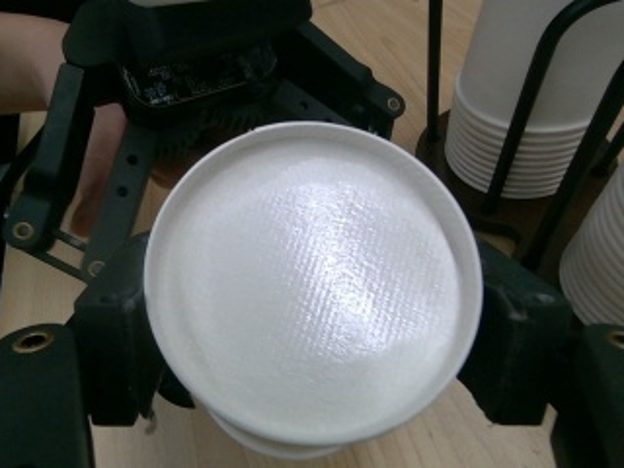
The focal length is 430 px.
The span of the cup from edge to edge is 5.6cm.
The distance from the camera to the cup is 7.3cm.
